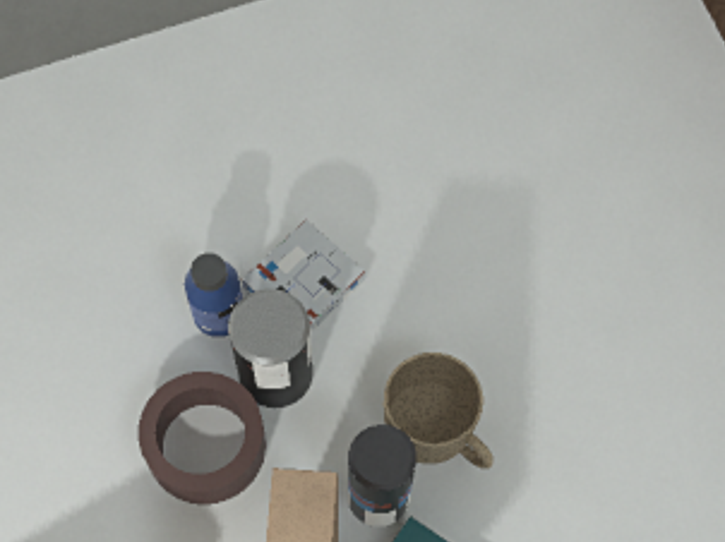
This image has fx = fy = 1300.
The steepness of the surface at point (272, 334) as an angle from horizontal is 0 degrees.
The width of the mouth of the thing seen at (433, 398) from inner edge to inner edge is 8 centimetres.
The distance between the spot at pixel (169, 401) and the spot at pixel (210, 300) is 9 centimetres.
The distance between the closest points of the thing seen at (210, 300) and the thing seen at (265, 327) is 2 centimetres.
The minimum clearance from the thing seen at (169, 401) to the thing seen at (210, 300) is 5 centimetres.
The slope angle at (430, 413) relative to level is 0 degrees.
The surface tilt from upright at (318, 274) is 90 degrees.
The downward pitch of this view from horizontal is 66 degrees.
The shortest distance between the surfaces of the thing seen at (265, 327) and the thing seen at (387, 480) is 8 centimetres.
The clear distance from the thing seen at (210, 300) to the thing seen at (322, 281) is 1 centimetre.
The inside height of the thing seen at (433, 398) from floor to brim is 6 centimetres.
